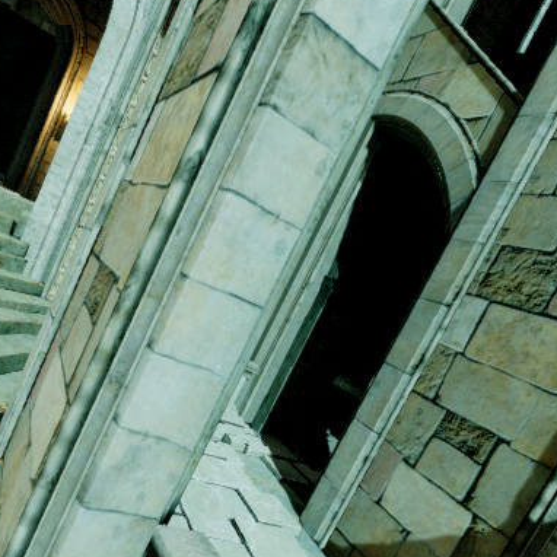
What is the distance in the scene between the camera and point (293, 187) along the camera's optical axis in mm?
2350

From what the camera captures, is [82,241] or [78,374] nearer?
[78,374]

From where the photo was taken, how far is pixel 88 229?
4.01 m

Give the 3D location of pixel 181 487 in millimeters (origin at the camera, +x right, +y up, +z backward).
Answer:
(-580, -1241, -2591)

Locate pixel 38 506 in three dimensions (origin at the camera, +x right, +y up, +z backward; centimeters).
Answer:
(-127, -121, -220)

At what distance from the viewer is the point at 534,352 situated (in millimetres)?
5140

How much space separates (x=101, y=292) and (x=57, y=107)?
10.8 m

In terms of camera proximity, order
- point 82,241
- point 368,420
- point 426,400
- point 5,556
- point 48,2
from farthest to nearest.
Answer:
point 48,2 > point 368,420 > point 426,400 > point 82,241 > point 5,556

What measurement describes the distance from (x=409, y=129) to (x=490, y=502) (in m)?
5.91

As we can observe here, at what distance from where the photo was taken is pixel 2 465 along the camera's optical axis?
12.2ft

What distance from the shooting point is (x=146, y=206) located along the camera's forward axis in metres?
2.86

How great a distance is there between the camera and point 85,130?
699 centimetres

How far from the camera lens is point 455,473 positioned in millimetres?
5151

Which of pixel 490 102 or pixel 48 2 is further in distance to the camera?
pixel 48 2

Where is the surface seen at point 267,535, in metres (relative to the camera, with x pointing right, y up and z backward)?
(-0.15, -3.06, -5.27)

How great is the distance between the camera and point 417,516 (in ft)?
17.2

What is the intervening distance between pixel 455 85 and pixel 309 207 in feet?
21.6

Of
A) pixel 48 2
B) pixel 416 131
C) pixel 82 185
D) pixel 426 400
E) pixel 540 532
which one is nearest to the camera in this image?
pixel 540 532

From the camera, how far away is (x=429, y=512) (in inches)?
203

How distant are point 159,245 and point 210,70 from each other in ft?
3.85

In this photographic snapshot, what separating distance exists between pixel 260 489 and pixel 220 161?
19.0ft

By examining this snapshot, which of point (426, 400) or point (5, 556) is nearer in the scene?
point (5, 556)

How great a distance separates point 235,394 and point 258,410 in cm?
68
